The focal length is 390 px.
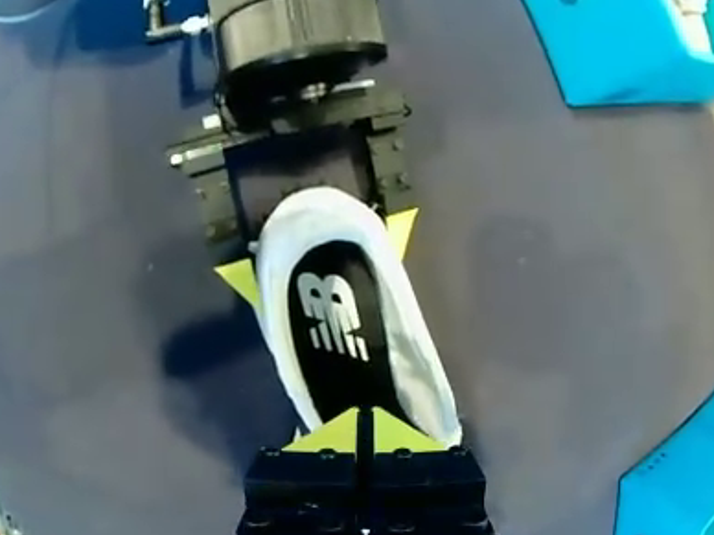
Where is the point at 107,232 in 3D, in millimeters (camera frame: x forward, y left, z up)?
(233, 177, 25)

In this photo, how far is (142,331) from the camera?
9.46 inches

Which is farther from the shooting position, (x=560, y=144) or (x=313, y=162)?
(x=560, y=144)

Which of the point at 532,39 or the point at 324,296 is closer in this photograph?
the point at 324,296

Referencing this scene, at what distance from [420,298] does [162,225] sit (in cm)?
18.8

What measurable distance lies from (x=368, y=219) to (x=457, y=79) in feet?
0.61

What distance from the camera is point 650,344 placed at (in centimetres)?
32.1

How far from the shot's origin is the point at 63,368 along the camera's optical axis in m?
0.23

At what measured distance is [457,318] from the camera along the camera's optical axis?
27.9cm

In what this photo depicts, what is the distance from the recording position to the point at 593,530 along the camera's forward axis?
1.058ft

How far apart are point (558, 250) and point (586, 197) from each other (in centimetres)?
6.0

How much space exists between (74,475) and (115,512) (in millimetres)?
47

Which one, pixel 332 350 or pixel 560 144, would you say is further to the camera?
pixel 560 144

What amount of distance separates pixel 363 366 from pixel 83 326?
205mm

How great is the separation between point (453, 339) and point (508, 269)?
0.07 metres

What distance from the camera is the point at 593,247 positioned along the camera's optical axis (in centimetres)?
30.0

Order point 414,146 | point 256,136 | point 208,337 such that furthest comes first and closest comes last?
point 414,146
point 208,337
point 256,136

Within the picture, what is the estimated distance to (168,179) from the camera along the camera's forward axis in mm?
240

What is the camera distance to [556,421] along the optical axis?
30.0 centimetres

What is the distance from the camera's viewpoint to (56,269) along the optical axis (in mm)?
226

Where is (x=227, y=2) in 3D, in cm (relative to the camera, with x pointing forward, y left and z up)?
(13.4, 5.7, 11.6)

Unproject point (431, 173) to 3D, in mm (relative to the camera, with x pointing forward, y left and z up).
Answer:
(272, -54, 68)

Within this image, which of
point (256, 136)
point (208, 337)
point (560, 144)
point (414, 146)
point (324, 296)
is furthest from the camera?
point (560, 144)
